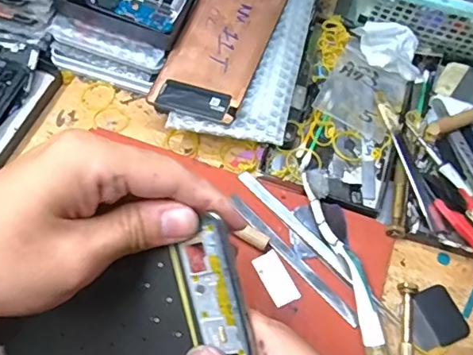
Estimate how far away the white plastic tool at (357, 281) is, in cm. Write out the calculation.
Opposite edges: (304, 171), (374, 348)
True size parallel to the image plane ≈ 13.3 cm
Apparent size = √((374 − 304)² + (348 − 171)²) = 190 px
Focal length ≈ 500 px
Distance = focal length × true size / apparent size = 500 × 13.3 / 190 = 35.0 cm
